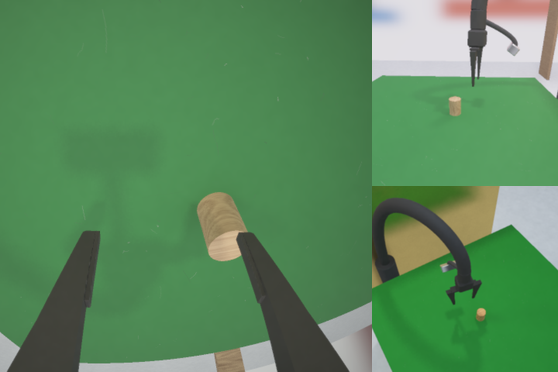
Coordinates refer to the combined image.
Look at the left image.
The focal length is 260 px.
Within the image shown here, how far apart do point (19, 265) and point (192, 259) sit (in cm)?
19.7

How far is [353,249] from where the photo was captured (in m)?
0.34

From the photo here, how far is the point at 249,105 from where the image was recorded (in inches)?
7.35

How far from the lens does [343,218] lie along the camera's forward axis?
286mm

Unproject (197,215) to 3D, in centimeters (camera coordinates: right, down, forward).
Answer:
(1.1, 2.7, 24.0)

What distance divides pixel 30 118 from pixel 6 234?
13.3 centimetres

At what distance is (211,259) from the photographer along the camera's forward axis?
11.06 inches

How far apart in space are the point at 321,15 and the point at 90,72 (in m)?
0.18

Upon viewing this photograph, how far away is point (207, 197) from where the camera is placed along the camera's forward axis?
0.744 feet

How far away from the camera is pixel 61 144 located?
0.583 feet

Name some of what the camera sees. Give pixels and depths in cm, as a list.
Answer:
- cylinder [220, 225]: 19.6 cm

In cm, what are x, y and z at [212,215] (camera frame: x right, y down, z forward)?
(2.1, 2.3, 20.9)

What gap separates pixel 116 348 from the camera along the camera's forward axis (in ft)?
1.34

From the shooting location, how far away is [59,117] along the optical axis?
16.6 centimetres
